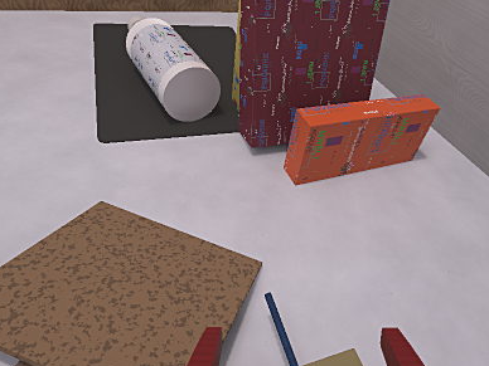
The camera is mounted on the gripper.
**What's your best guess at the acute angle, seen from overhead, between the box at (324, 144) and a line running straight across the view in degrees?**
around 21°

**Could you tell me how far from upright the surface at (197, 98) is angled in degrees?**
around 0°

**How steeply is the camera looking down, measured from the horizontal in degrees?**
around 44°

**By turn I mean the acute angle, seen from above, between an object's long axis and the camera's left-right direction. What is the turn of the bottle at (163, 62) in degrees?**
around 61°

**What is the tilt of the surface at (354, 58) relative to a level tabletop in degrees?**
around 77°

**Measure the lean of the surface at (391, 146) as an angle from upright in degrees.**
around 0°

